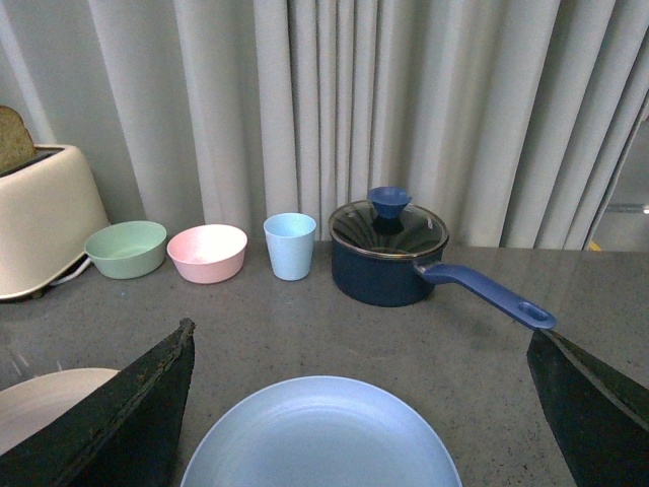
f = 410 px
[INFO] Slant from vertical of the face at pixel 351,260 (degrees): 7
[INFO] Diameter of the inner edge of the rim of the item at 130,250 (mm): 112
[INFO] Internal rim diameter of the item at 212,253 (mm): 109
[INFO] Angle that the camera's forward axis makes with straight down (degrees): 61
